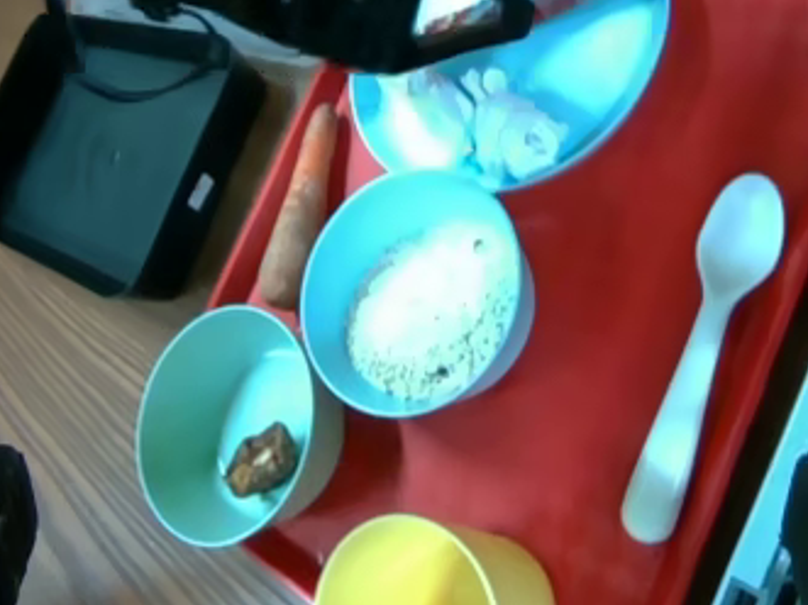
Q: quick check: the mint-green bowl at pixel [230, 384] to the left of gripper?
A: yes
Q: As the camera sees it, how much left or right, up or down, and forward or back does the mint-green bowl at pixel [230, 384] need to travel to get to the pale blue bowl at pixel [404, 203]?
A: 98 mm to the right, 102 mm up, 41 mm back
